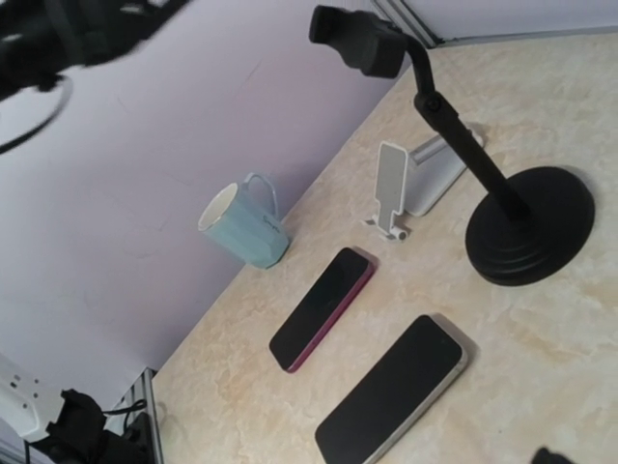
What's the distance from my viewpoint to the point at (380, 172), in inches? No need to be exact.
21
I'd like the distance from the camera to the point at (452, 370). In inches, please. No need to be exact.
14
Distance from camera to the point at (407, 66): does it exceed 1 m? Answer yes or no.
no
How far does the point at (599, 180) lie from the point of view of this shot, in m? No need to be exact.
0.36
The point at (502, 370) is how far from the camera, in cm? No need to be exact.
33
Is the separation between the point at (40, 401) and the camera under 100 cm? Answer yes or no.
yes
